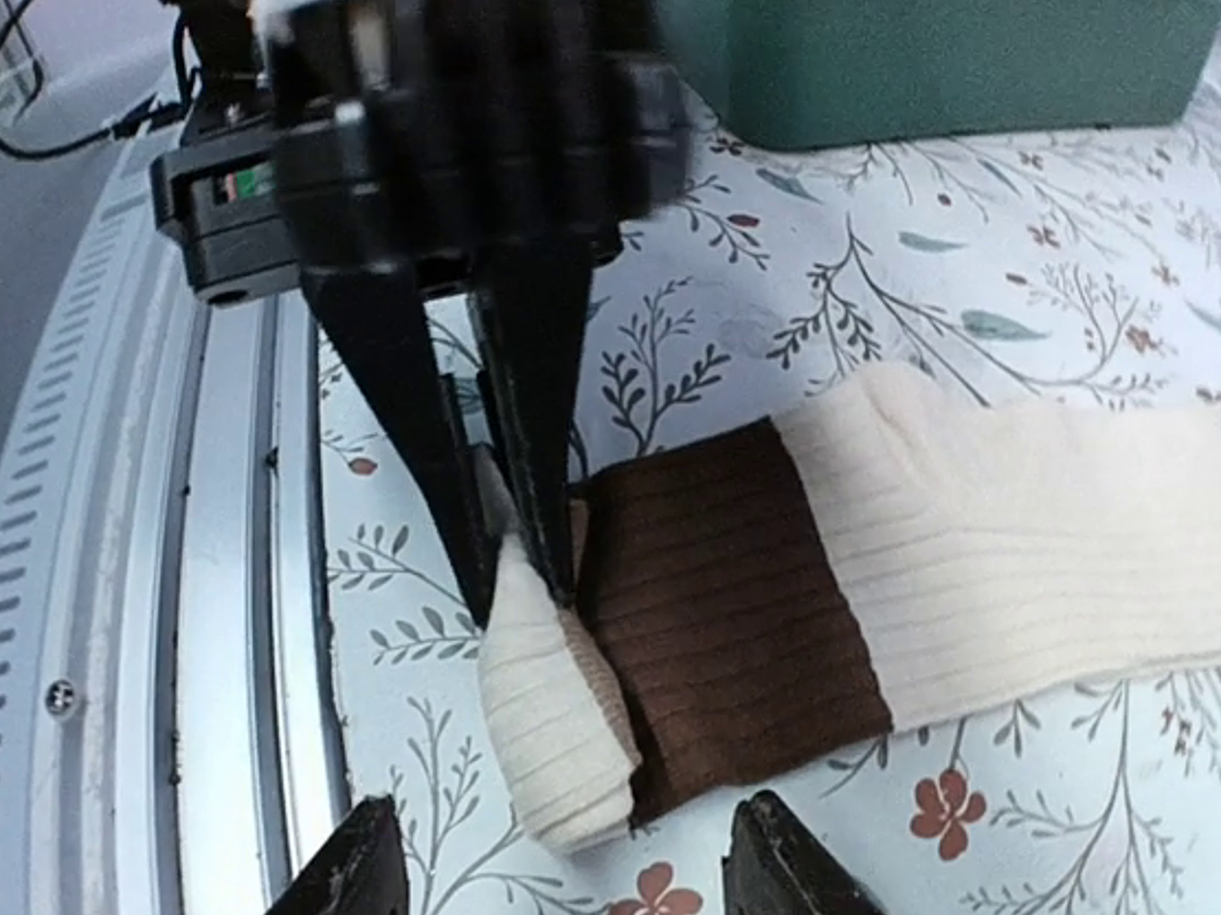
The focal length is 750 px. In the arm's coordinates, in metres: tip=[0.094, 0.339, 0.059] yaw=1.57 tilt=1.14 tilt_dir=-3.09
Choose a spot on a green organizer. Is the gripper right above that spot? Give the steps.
Green organizer: at (809, 51)
Going straight down, the gripper lands at: (595, 872)
Gap right in the picture ~ 0.095 m
Gap up in the picture ~ 0.241 m
Picture right, in the arm's axes = (cos(yaw), sin(yaw)) = (cos(1.57), sin(1.57)) = (0.001, 1.000)
Picture up, in the arm's axes = (-sin(yaw), cos(yaw)) = (-1.000, 0.001)
Move = gap right * picture right + gap up * picture up = 0.095 * (0.001, 1.000) + 0.241 * (-1.000, 0.001) = (-0.241, 0.095) m
New position = tip + move = (0.094, 0.339) + (-0.241, 0.095) = (-0.147, 0.434) m
Distance to move = sqrt((-0.241)**2 + 0.095**2) = 0.259 m
Lined up (within 0.02 m)? 0.259 >= 0.02, so no
